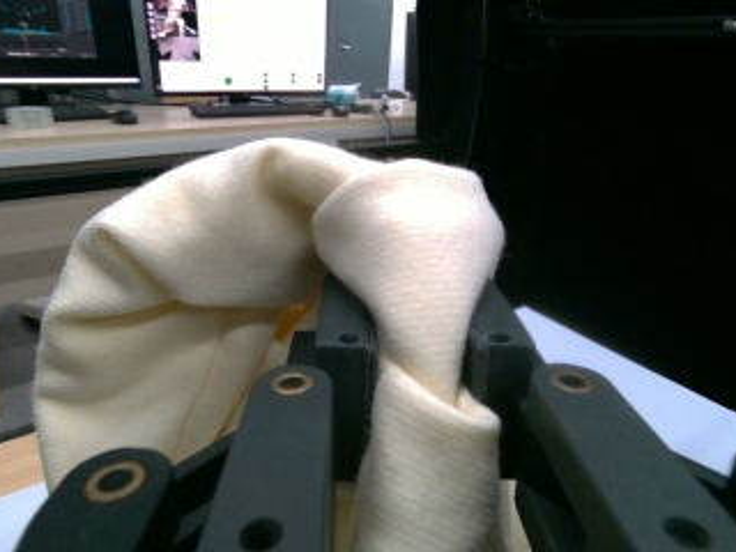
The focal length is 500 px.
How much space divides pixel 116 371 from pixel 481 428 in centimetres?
7.9

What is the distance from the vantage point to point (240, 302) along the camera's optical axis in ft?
0.366

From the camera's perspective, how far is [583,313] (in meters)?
1.539

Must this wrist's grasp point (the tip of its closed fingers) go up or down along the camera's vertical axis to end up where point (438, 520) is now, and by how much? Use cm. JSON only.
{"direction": "down", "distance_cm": 3.0}

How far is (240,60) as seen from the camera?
5.417ft

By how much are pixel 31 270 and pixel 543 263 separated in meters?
1.475

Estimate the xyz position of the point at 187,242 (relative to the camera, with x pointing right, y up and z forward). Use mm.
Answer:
(-36, 7, 97)

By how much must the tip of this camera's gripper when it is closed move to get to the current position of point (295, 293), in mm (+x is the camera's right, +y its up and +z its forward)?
(-24, 2, 6)

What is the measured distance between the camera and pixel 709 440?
0.491m

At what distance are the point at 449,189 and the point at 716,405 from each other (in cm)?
59.7

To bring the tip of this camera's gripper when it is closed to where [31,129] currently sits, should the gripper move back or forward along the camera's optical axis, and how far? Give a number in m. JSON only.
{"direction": "forward", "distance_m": 1.074}

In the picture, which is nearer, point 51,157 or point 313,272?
point 313,272

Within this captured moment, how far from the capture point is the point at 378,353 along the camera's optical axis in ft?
0.276

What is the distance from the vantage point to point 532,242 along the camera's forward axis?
1648 millimetres

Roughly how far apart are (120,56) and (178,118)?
272mm

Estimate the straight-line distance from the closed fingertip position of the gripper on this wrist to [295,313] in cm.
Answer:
3.2

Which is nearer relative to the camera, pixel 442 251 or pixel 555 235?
pixel 442 251

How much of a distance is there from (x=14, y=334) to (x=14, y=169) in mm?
807

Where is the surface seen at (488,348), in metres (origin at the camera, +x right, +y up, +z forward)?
(0.019, -0.011, 0.077)

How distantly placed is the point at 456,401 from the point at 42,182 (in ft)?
3.508

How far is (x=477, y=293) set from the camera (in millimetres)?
88

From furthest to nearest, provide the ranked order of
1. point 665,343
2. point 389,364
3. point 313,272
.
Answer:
point 665,343, point 313,272, point 389,364

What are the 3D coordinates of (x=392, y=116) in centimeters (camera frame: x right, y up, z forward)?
(8.3, 56.1, 175.0)

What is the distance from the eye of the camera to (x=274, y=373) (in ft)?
0.240

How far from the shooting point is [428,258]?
0.083 m

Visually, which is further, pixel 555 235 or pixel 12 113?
pixel 555 235

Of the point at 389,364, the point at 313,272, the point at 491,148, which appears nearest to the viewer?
the point at 389,364
